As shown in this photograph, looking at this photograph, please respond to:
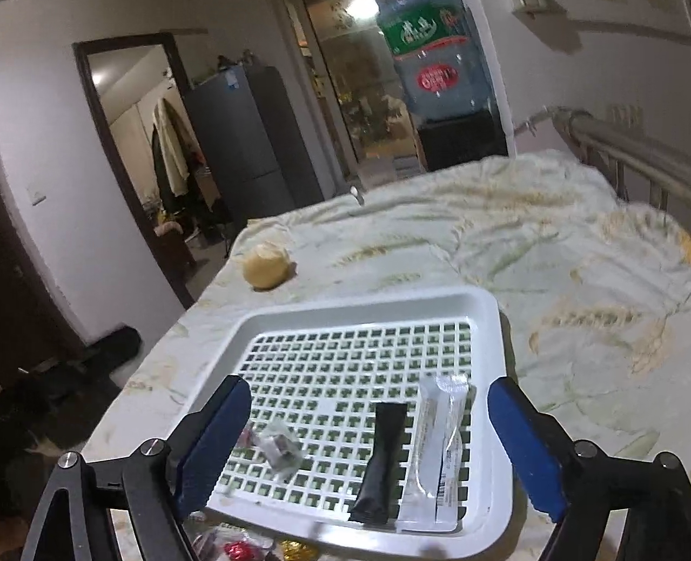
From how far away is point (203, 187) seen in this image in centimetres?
332.2

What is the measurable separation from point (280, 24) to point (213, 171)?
123.4 cm

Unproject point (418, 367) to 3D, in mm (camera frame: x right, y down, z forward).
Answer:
(67, 81, 295)

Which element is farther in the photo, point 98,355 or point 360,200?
point 360,200

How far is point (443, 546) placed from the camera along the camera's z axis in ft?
0.46

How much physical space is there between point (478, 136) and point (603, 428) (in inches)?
32.06

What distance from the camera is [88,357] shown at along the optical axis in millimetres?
113

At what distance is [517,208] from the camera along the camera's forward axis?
1.584ft

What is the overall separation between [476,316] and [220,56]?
2.53 m

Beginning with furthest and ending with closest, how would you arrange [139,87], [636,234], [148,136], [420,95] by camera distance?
1. [148,136]
2. [139,87]
3. [420,95]
4. [636,234]

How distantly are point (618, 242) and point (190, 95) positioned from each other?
233.9 centimetres

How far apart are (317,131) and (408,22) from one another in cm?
181.5

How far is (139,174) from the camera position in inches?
140.00

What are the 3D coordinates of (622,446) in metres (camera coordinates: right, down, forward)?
(0.200, 0.122, 0.156)

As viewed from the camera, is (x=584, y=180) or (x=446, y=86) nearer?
(x=584, y=180)

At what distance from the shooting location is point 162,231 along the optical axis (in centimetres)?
294.6

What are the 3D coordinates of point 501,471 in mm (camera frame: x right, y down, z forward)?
(97, 121, 168)

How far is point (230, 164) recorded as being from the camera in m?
2.05

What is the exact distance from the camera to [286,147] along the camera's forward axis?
82.92 inches

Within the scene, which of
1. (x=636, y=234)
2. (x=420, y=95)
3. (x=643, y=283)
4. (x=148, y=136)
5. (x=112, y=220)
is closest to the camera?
(x=643, y=283)

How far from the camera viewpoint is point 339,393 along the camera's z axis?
0.30 m

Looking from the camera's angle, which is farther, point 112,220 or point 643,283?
point 112,220

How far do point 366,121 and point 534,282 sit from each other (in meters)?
2.60
